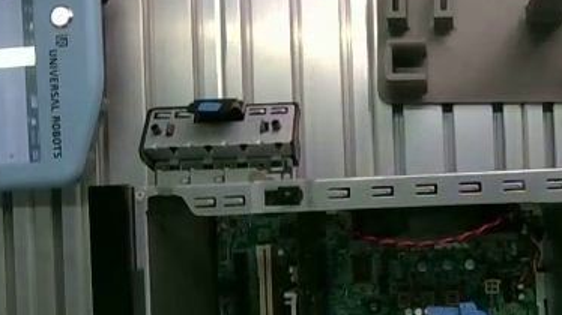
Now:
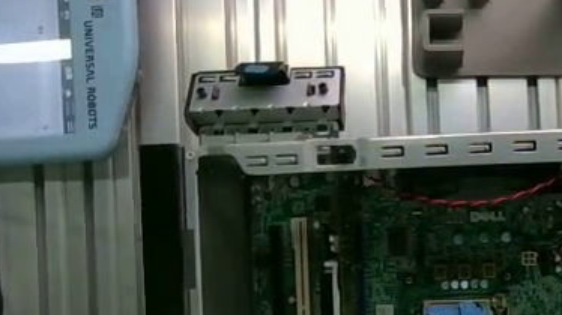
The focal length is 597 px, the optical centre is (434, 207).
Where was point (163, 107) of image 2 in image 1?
[129, 132]
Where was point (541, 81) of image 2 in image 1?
[506, 108]
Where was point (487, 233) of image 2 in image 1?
[451, 260]
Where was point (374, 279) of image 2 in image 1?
[339, 306]
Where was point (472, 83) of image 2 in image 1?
[437, 109]
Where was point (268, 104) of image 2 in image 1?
[221, 141]
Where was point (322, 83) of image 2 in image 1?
[275, 120]
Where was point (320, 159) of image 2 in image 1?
[268, 200]
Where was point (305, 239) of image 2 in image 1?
[269, 267]
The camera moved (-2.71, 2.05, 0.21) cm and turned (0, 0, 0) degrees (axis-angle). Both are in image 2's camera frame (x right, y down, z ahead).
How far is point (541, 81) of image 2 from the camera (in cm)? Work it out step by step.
Same point in image 1: (506, 108)
Lens distortion: small
Without the rotation = (506, 108) rotated by (0, 0, 0) degrees = (506, 108)
Shift in x = 506 - 541 = -35 px
Pixels from centre = 506 - 434 = 72 px
Depth = (focal length * move right - pixels from centre * move ahead) / shift = (597 * (-2.71) - 72 * 0.21) / (-35) = (-1617.87 - 15.12) / (-35) = -1632.99 / (-35) = 46.7 cm
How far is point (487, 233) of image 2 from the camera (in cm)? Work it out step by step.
Same point in image 1: (451, 260)
Lens distortion: small
Without the rotation = (451, 260) rotated by (0, 0, 0) degrees = (451, 260)
Shift in x = 451 - 487 = -36 px
Pixels from centre = 451 - 434 = 17 px
Depth = (focal length * move right - pixels from centre * move ahead) / shift = (597 * (-2.71) - 17 * 0.21) / (-36) = (-1617.87 - 3.57) / (-36) = -1621.44 / (-36) = 45.0 cm
